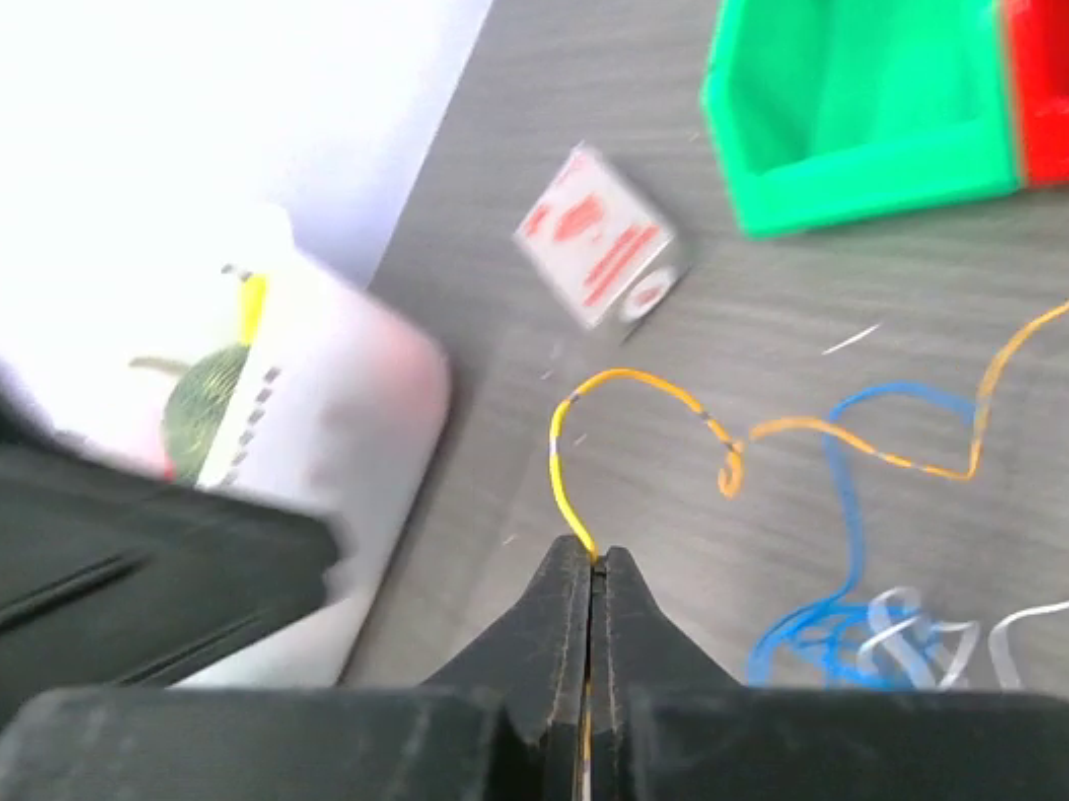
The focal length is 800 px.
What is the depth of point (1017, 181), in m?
0.301
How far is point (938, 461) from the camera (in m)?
0.318
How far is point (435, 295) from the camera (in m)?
0.578
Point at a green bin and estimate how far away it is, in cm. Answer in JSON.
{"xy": [852, 94], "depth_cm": 39.0}
